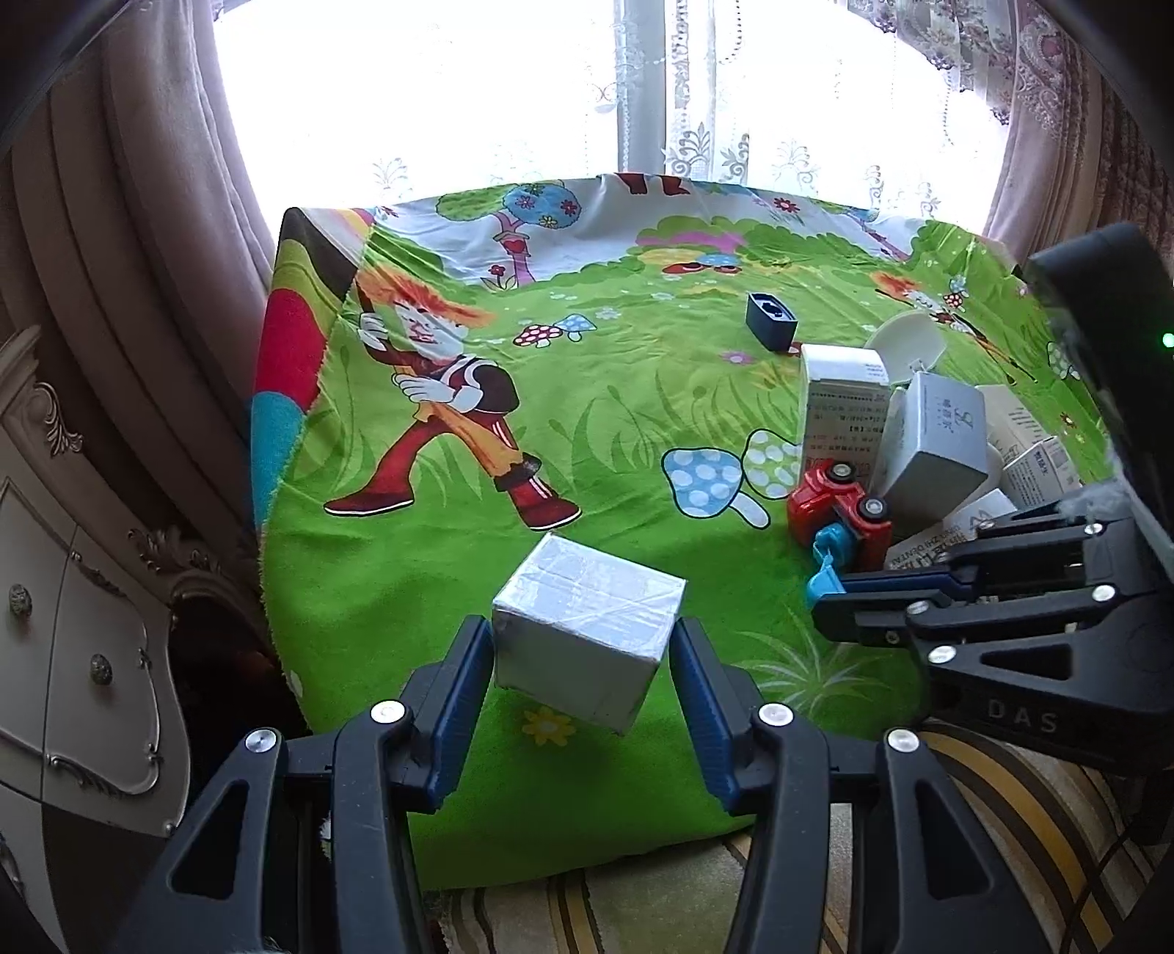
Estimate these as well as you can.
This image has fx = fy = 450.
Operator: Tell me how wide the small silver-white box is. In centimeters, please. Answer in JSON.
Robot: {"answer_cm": 4.4}
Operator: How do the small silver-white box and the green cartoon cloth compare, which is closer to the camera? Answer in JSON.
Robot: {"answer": "small silver-white box"}
